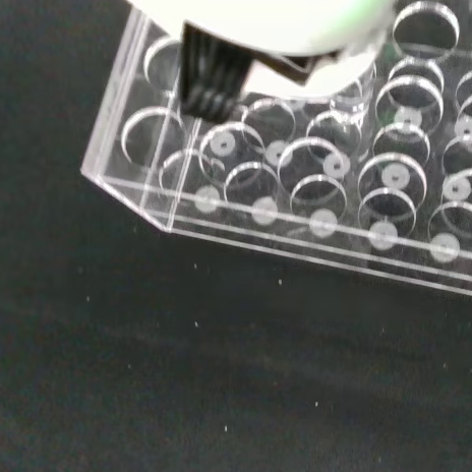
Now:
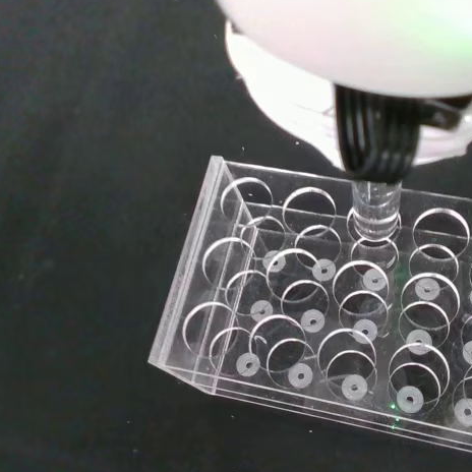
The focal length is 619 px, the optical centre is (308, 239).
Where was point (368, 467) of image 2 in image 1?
[337, 304]
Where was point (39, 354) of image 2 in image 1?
out of view
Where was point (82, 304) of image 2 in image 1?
[21, 134]
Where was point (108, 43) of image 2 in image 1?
out of view
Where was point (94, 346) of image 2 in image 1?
[36, 179]
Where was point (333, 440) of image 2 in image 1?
[299, 278]
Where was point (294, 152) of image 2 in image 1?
out of view
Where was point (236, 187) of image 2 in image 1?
out of view
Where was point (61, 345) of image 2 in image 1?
out of view
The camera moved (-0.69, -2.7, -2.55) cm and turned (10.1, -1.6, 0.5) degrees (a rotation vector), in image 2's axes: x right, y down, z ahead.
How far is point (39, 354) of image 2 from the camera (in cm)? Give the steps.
Same point in image 1: out of view, so can't triangulate
Depth by eye ≈ 28.9 cm
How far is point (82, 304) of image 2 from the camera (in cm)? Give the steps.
Same point in image 1: (21, 134)
Lens distortion: small
Corrected for the turn = (21, 134) rotated by (-10.1, 1.6, -0.5) degrees = (45, 247)
Disparity in y = 247 - 304 = -57 px
Pixels from centre = 247 - 239 = 8 px
Depth = (focal length × move down - pixels from centre × move ahead) / disparity = (619 × (-2.7) - 8 × (-2.55)) / (-57) = (-1671.3 - (-20.4)) / (-57) = -1650.9 / (-57) = 29.0 cm
